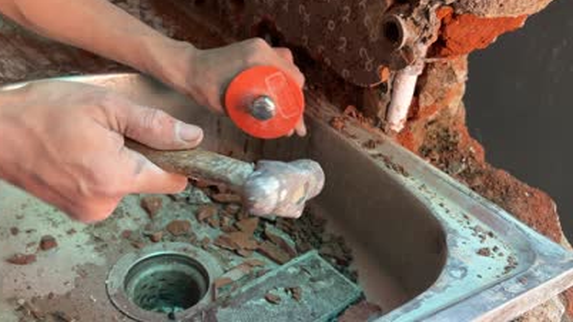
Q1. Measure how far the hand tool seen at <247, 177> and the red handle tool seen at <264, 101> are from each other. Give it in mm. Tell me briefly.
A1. It comes to 201 millimeters.

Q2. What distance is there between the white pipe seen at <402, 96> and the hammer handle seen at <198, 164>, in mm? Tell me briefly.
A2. Roughly 343 millimeters.

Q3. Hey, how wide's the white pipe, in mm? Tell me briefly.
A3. Close to 23 millimeters.

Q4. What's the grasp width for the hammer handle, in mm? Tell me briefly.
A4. The hammer handle: about 26 millimeters.

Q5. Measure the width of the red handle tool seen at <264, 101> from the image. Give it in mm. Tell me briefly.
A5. Just about 76 millimeters.

